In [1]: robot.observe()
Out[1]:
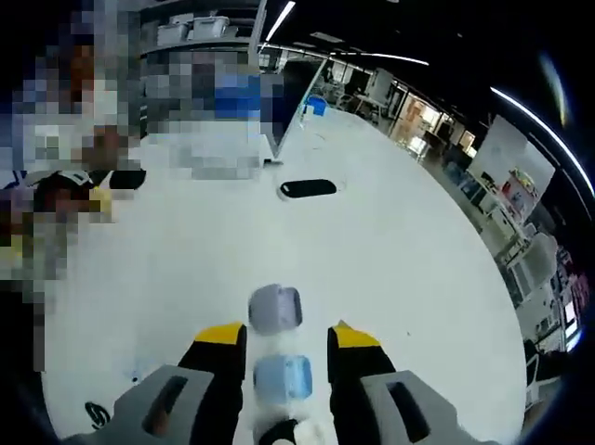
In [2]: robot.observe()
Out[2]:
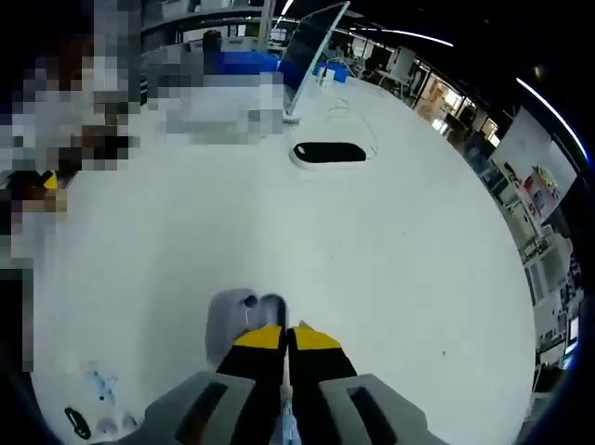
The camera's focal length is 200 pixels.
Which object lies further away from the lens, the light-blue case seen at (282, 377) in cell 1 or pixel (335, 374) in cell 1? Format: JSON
{"result": "light-blue case seen at (282, 377) in cell 1"}

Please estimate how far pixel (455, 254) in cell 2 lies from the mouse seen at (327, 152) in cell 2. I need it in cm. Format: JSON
{"result_cm": 25.0}

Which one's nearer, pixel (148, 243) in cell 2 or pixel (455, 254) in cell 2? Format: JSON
{"result": "pixel (148, 243) in cell 2"}

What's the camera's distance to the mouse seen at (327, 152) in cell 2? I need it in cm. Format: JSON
{"result_cm": 26.2}

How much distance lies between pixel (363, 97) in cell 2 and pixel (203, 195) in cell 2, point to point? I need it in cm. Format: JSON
{"result_cm": 70.8}

